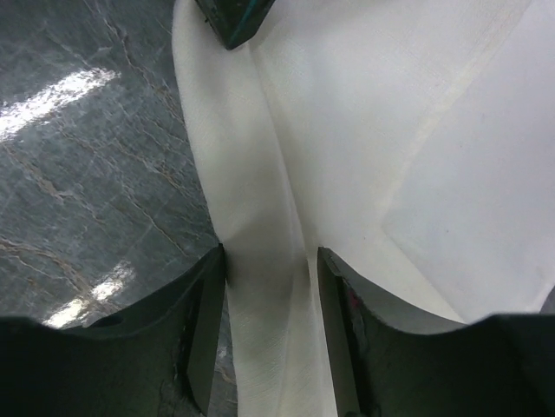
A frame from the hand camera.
How far off is the point at (386,261) from whoever took this picture?
A. 320 mm
B. 109 mm
C. 186 mm

C.

Depth of the napkin at (390,130) from the viewer?
A. 95 mm
B. 174 mm

B.

How far does the point at (142,39) lie from the point of view of this shot?
A. 62 mm
B. 133 mm

B.

farther from camera: the point at (39,234) or the point at (188,345)?
A. the point at (39,234)
B. the point at (188,345)

A.

The point at (129,137) — depth?
A. 19 mm
B. 138 mm
C. 36 mm
D. 71 mm

B.

